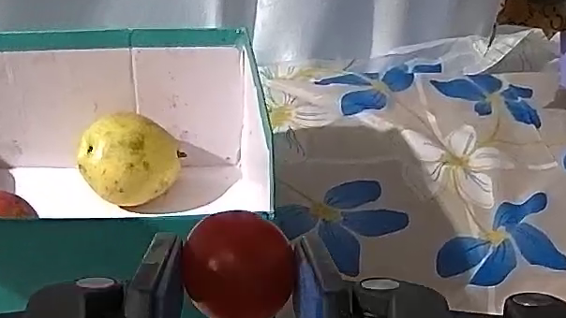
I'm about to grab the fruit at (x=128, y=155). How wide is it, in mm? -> 66
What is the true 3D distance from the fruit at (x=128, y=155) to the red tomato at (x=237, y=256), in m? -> 0.321
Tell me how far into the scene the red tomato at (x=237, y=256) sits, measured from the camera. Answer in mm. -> 125
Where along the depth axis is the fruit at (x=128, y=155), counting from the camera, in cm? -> 43.9
